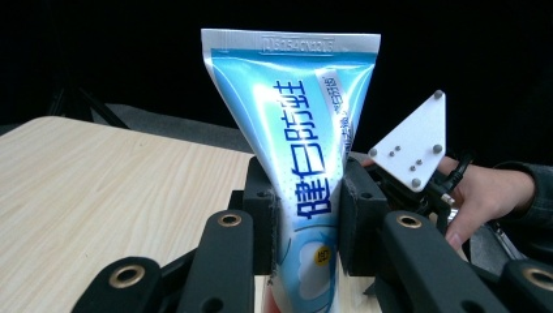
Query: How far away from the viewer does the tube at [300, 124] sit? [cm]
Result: approximately 8.8 centimetres
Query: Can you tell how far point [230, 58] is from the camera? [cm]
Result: approximately 9.2 centimetres
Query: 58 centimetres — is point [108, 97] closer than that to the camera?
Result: no
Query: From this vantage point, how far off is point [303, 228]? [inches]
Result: approximately 3.3 inches
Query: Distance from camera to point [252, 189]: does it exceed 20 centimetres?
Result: no
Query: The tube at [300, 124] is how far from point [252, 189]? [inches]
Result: approximately 1.0 inches
